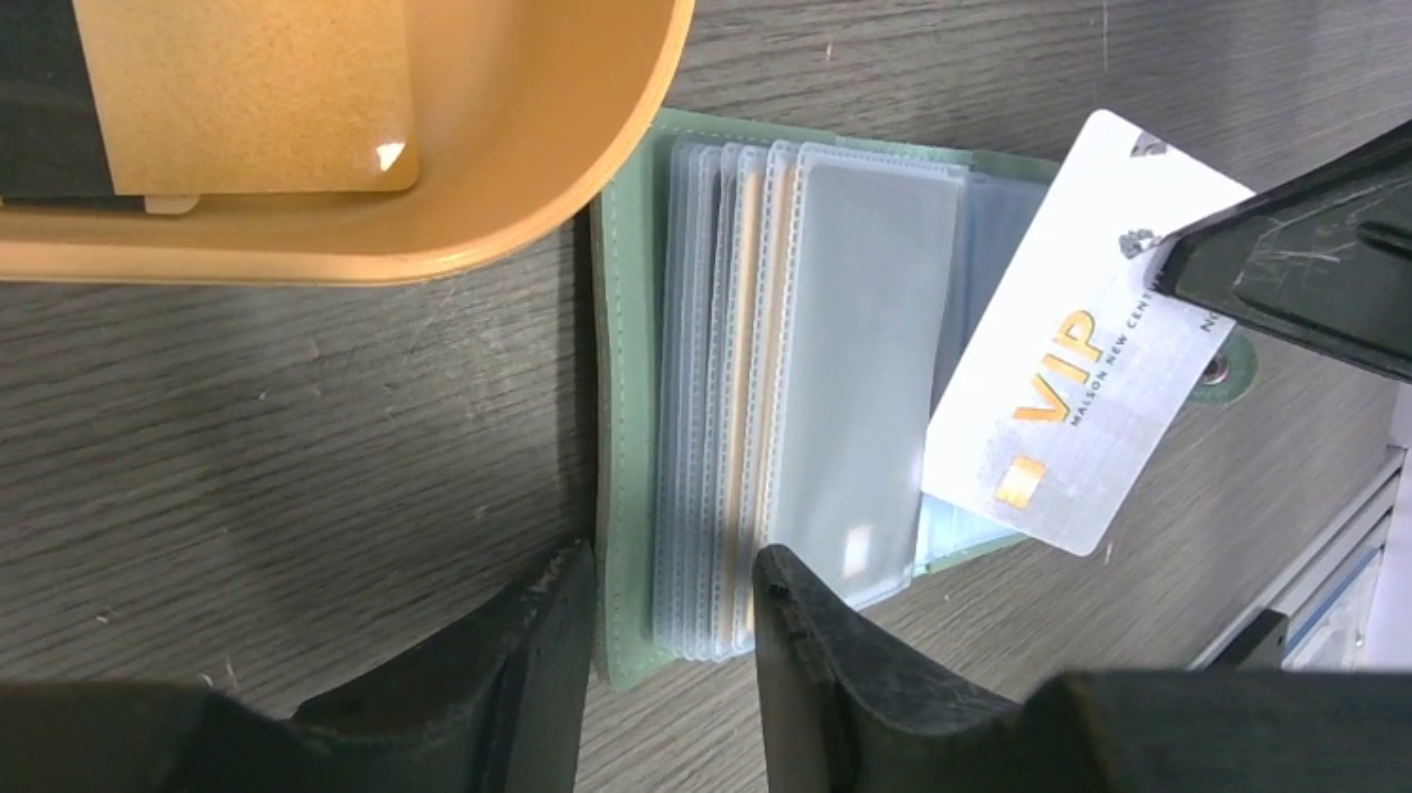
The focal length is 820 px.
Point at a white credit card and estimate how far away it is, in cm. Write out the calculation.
Pixel: (1091, 351)
Edges: (1001, 521), (1193, 160)
Apparent size = √((1193 - 1001)² + (521 - 160)²) = 409 px
Actual size ≈ 8.4 cm
Distance from the camera = focal length · actual size / apparent size = 820 · 8.4 / 409 = 16.8 cm
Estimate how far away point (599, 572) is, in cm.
15.2
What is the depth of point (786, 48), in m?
0.153
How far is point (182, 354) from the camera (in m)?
0.106
